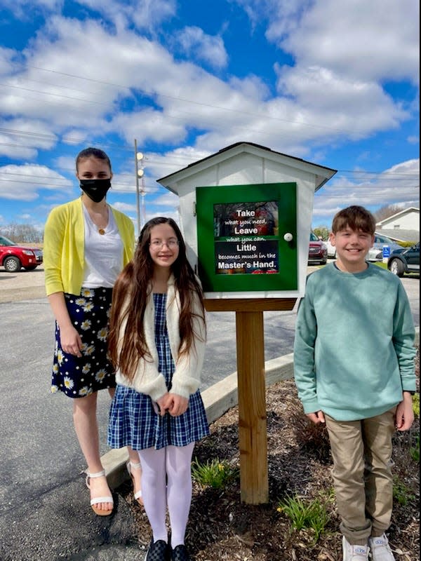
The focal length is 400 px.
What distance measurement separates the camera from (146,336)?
5.73 feet

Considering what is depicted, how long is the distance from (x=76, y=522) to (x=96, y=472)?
0.84ft

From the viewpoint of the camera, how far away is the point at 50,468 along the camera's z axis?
2.55m

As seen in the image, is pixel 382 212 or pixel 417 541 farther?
pixel 382 212

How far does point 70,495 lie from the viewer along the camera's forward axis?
7.45 feet

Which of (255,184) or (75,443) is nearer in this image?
(255,184)

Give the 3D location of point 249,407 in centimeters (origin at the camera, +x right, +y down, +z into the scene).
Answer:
(20, 66, 207)

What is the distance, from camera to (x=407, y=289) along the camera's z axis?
11.1 m

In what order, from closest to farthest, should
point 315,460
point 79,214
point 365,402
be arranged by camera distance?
1. point 365,402
2. point 79,214
3. point 315,460

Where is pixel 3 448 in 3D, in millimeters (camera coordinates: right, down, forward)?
(-1458, 1185, 2795)

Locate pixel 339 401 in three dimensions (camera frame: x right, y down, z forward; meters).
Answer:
(0.57, 0.54, 1.75)

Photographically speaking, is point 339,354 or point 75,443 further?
point 75,443

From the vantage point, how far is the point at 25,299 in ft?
31.3

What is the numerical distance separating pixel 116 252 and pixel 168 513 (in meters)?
1.44

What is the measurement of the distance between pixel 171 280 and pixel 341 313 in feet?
2.55

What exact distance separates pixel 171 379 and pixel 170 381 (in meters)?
0.02

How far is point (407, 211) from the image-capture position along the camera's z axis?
61.6m

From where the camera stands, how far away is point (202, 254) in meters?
1.92

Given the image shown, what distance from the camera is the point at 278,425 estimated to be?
2938mm

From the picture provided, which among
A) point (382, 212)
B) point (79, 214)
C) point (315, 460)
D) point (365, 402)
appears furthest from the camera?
point (382, 212)

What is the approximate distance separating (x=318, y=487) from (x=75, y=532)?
1.33 metres

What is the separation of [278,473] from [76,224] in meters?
1.87

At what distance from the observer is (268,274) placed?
189 centimetres
